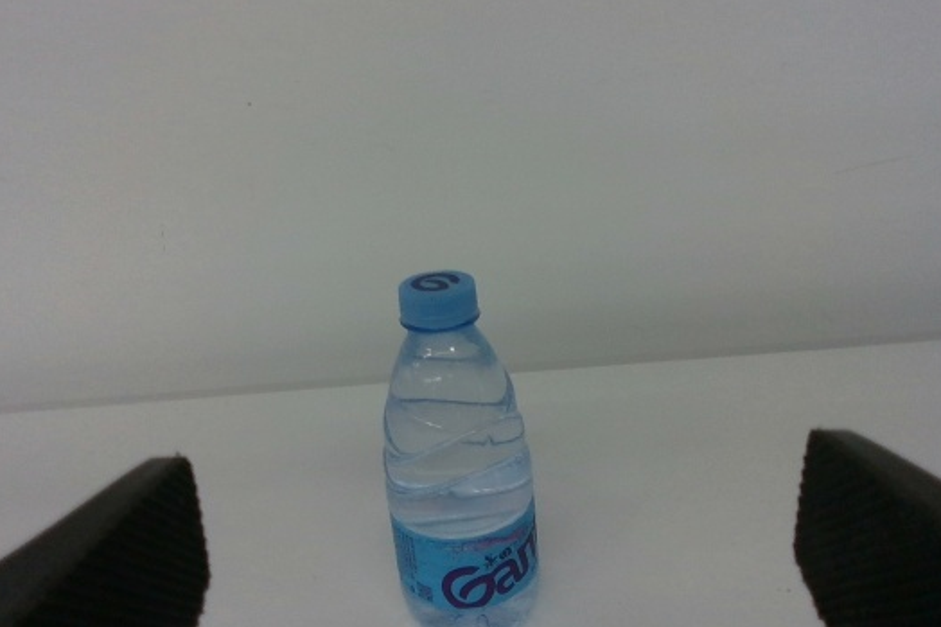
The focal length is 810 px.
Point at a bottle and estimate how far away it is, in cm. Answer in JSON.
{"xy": [458, 457], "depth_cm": 31.9}
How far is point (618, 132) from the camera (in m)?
0.585
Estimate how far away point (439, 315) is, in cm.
30.7
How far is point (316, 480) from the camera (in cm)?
49.5
